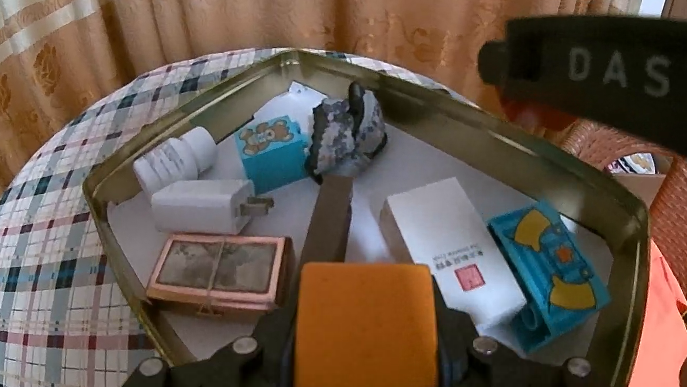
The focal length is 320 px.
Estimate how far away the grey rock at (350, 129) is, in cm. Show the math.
True size ~ 4.7 cm
Opposite edges: (311, 136), (385, 124)
Size in the image = sqrt((385 - 311)**2 + (136 - 124)**2) = 75 px
Depth = focal length * true size / size in the image = 320 * 4.7 / 75 = 20.1 cm
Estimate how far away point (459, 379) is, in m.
0.07
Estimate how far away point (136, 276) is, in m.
0.15
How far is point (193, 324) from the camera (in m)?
0.14
